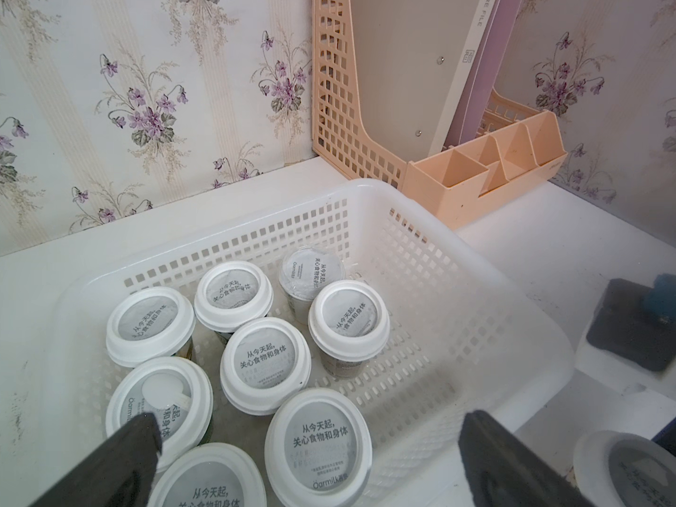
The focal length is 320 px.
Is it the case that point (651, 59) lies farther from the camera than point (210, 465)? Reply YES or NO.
YES.

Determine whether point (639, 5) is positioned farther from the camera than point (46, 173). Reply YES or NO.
YES.

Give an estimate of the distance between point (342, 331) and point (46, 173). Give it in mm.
Approx. 468 mm.

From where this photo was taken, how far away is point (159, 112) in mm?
Approx. 457 mm.

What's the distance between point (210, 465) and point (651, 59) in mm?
Approx. 765 mm.

